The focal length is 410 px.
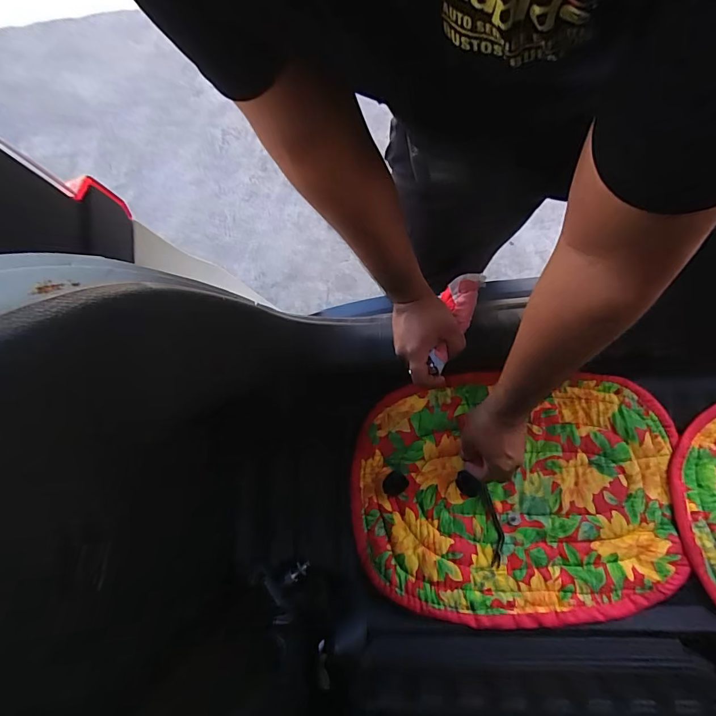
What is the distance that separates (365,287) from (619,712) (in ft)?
3.774

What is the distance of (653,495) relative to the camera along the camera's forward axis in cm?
61.6

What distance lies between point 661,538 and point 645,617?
11.3cm

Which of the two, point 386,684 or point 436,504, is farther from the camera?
point 436,504

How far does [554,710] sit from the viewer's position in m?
0.466

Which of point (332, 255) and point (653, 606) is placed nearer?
point (653, 606)

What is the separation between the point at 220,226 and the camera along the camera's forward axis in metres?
1.560

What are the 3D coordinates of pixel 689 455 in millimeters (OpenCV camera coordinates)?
(504, 149, 623)

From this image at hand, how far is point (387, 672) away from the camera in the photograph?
0.527m

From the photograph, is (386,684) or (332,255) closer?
(386,684)

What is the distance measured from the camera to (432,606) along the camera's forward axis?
592mm

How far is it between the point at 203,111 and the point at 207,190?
0.476 meters

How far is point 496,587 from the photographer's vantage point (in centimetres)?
59.7

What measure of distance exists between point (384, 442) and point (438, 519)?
0.459ft

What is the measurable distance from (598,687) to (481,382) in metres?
0.399

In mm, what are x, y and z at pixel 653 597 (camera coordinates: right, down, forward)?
(421, 341, 585)

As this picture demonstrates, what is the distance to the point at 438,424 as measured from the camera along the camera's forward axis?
655 millimetres

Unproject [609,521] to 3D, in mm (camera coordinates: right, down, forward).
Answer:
(374, 243, 610)

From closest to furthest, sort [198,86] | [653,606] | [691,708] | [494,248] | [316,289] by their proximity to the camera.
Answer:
[691,708]
[653,606]
[494,248]
[316,289]
[198,86]

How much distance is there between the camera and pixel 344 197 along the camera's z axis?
42.8cm

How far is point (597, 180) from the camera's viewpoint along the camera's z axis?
26.3 cm

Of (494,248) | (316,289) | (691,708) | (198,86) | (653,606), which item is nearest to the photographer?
(691,708)

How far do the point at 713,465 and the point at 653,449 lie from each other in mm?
83
